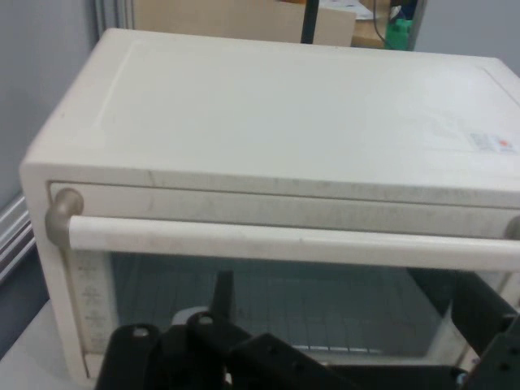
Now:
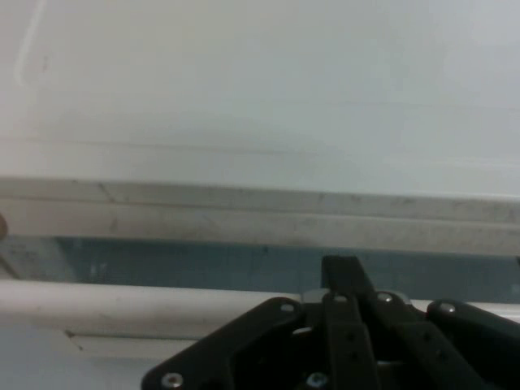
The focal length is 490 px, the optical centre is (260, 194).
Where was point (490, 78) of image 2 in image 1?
[373, 134]
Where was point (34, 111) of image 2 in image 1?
[108, 140]
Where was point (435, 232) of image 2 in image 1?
[345, 210]
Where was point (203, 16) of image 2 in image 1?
[206, 104]
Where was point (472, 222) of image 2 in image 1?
[365, 201]
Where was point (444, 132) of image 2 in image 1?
[346, 155]
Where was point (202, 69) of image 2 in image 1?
[206, 125]
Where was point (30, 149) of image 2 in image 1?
[107, 155]
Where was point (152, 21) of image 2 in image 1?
[175, 105]
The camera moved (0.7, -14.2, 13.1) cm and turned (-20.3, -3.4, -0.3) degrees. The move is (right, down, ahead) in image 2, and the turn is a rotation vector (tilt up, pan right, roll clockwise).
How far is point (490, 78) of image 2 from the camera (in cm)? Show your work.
Same point in image 1: (373, 134)
Lens distortion: small
With the camera's turn undone = (373, 134) rotated by (20.3, 3.4, 0.3) degrees = (421, -61)
Shift in y = -61 - 78 = -139 px
Pixels from centre = -61 - 194 = -255 px
Depth = (focal length * move down - pixels from centre * move ahead) / shift = (490 * (-14.2) - (-255) * 13.1) / (-139) = (-6958 - (-3340.5)) / (-139) = -3617.5 / (-139) = 26.0 cm
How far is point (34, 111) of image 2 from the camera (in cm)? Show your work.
Same point in image 1: (108, 140)
Lens distortion: small
With the camera's turn undone = (108, 140) rotated by (20.3, 3.4, 0.3) degrees = (126, -49)
Shift in y = -49 - 111 = -160 px
Pixels from centre = -49 - 194 = -243 px
Depth = (focal length * move down - pixels from centre * move ahead) / shift = (490 * (-14.2) - (-243) * 13.1) / (-160) = (-6958 - (-3183.3)) / (-160) = -3774.7 / (-160) = 23.6 cm
